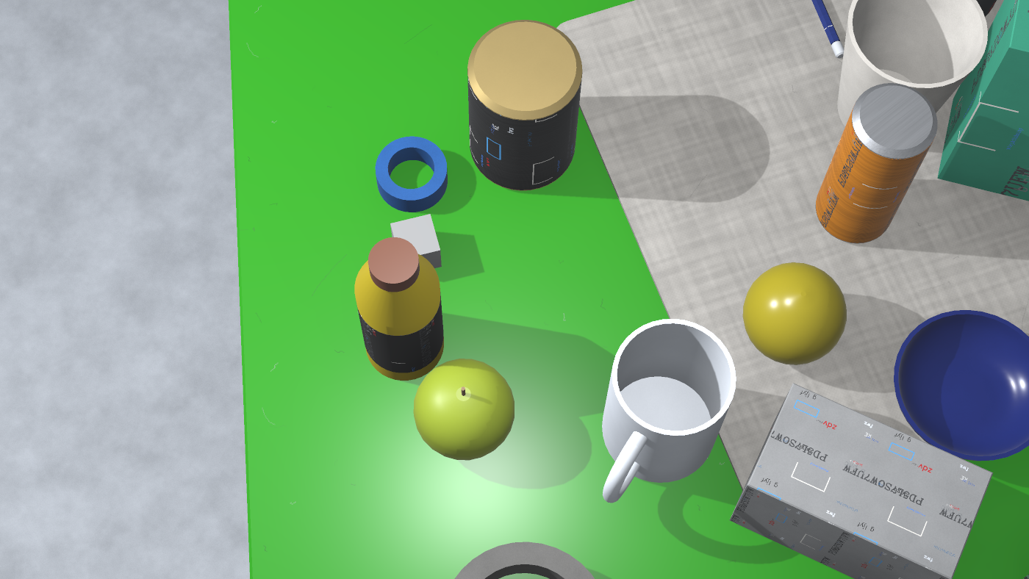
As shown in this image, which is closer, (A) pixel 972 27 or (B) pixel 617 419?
(B) pixel 617 419

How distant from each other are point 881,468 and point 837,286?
0.135 m

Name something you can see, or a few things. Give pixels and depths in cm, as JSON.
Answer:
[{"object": "can", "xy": [875, 162], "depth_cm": 102.7}, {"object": "mug", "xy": [665, 395], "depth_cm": 108.9}]

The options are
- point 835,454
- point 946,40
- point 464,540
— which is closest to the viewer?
point 835,454

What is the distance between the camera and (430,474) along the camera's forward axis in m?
1.073

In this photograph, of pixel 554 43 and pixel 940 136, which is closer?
pixel 554 43

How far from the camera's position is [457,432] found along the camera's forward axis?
3.379 ft

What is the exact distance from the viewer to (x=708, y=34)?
120.0 cm

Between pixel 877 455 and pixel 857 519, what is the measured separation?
42mm

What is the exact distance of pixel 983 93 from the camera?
1047mm

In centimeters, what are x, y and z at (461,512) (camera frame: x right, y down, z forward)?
(-3.4, 14.3, 106.4)

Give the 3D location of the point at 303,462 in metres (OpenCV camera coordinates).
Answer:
(-0.137, 0.112, 1.075)

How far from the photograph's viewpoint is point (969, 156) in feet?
3.669

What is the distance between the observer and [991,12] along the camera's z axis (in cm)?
121.0

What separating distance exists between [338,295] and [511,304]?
0.117 meters

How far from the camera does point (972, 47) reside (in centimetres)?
109.5

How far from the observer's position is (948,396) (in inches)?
42.94

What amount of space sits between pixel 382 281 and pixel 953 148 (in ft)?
1.340
